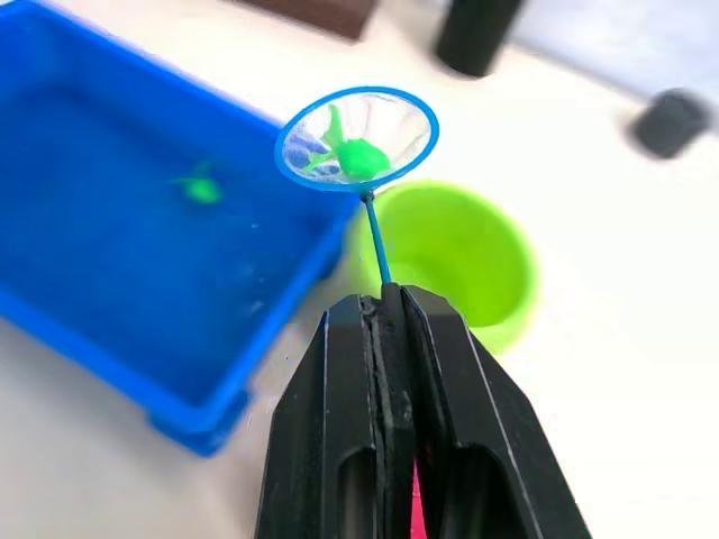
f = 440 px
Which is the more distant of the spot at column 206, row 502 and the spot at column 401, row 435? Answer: the spot at column 206, row 502
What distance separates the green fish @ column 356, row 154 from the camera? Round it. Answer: approximately 19 centimetres
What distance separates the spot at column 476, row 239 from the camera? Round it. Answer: approximately 27 centimetres
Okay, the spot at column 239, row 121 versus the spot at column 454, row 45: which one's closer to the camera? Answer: the spot at column 239, row 121
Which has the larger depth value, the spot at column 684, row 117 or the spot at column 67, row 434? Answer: the spot at column 684, row 117
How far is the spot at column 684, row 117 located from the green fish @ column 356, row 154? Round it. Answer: approximately 45 centimetres
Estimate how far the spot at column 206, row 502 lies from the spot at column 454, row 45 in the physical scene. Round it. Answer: approximately 47 centimetres
